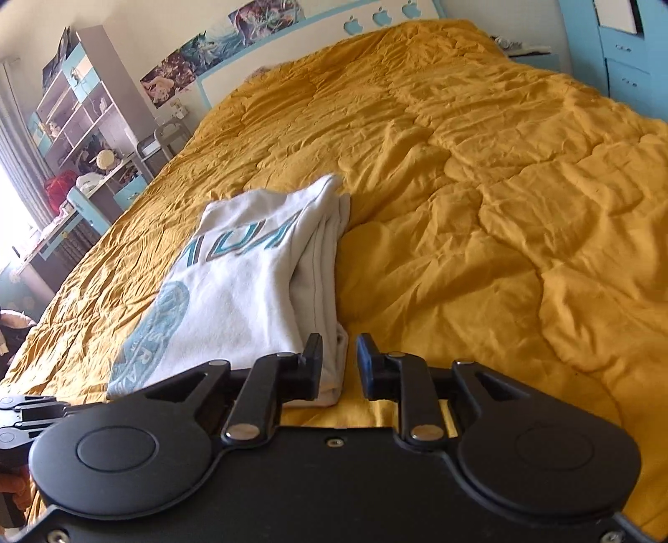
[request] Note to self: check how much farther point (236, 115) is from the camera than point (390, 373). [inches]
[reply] Point (236, 115) is more remote from the camera than point (390, 373) by 48.4 inches.
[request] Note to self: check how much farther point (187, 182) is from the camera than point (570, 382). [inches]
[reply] Point (187, 182) is more remote from the camera than point (570, 382) by 33.5 inches.
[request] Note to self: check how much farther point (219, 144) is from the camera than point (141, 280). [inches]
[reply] Point (219, 144) is more remote from the camera than point (141, 280) by 30.8 inches.
